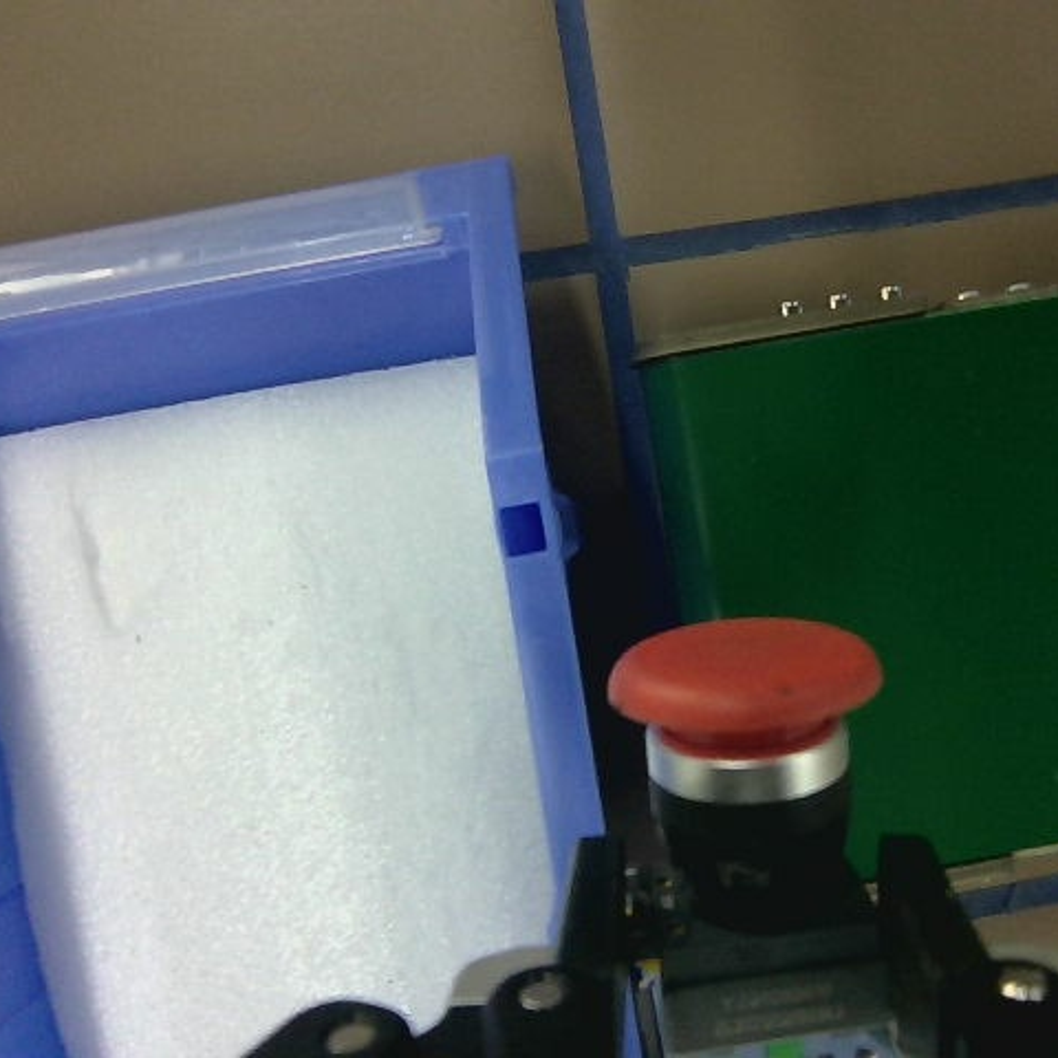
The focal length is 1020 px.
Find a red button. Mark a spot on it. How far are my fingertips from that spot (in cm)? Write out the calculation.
Where the fingertips would meet: pixel (748, 898), depth ≈ 16.0 cm
Red button: pixel (743, 684), depth ≈ 15.2 cm
Forward = object depth - fingertip depth = 15.2 - 16.0 = -0.8 cm
Right of the fingertips ≈ -0.1 cm
Down from the fingertips ≈ -3.5 cm
Distance = √(forward² + right² + down²) = √((-0.8)² + (-0.1)² + (-3.5)²) = 3.6 cm
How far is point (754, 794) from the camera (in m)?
0.146
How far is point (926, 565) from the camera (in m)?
0.274
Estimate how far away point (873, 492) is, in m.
0.274
